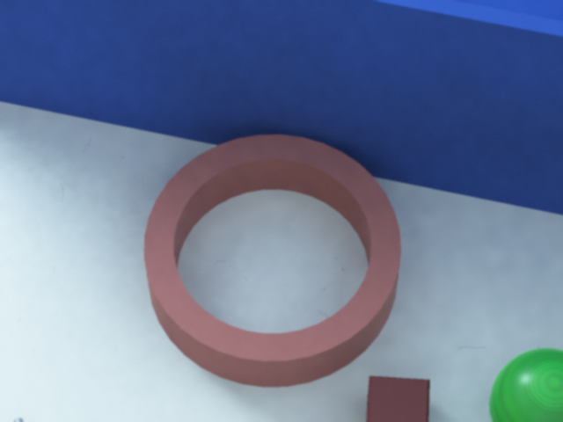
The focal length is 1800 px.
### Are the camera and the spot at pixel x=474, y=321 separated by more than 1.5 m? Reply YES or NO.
NO

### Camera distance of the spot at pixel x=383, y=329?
0.700 m

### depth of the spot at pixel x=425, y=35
0.641 m

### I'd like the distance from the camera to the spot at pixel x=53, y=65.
0.717 m

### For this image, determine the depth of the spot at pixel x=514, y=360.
0.659 m

